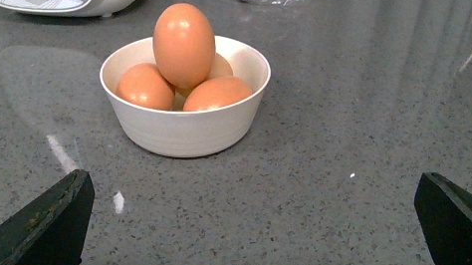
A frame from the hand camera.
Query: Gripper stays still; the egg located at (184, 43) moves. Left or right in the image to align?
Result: right
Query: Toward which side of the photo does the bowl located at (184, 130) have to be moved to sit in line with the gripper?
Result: right
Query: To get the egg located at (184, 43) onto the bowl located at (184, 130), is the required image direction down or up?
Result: down
